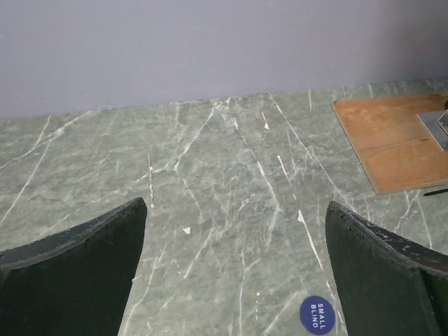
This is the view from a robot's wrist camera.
Q: Is the blue button right of the gripper or left of it? Reply in plain English.
A: I'm going with right.
Q: what depth is the blue button at
Report lengths in cm. A rough figure will do. Reply in plain English.
A: Close to 40 centimetres.
